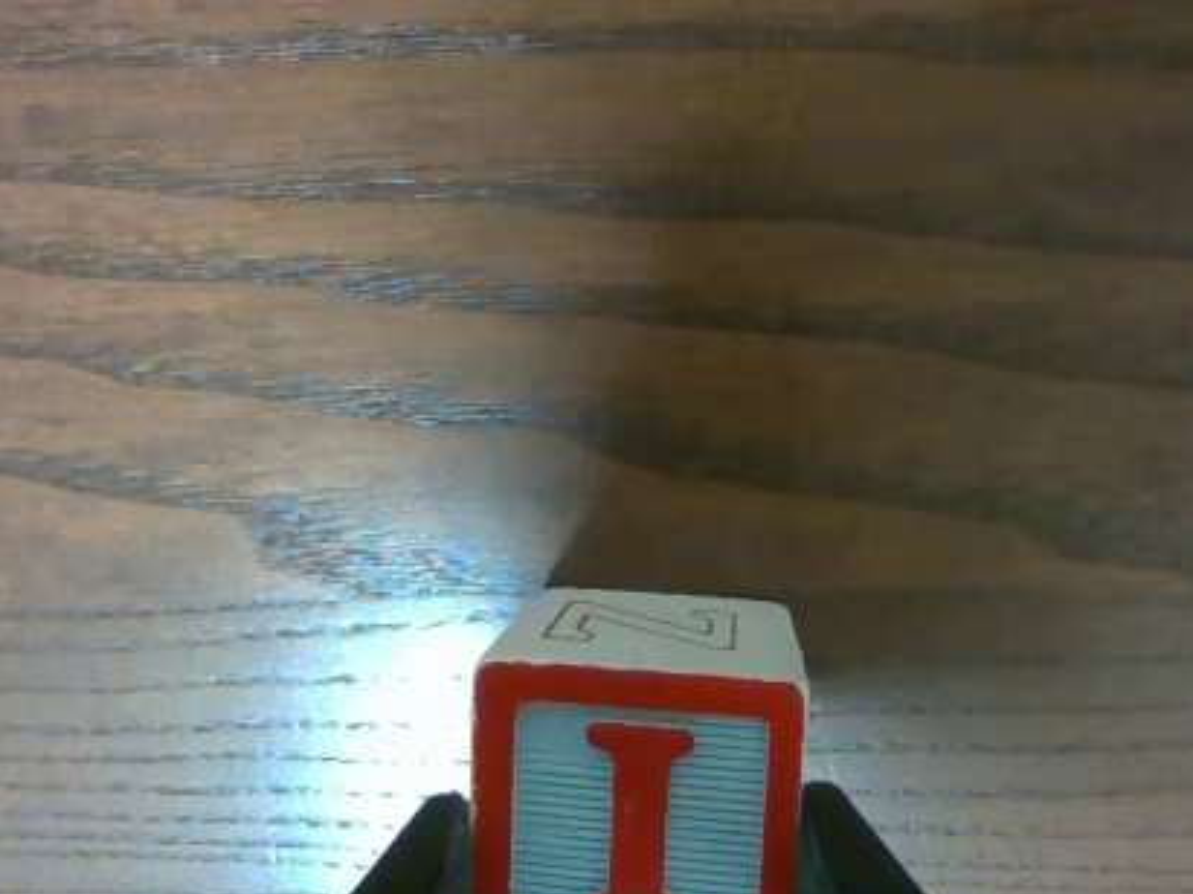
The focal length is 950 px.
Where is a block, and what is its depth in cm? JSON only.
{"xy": [640, 686], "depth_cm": 8.2}
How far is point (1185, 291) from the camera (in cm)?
10.0
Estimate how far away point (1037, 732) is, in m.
0.11
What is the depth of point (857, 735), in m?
0.12
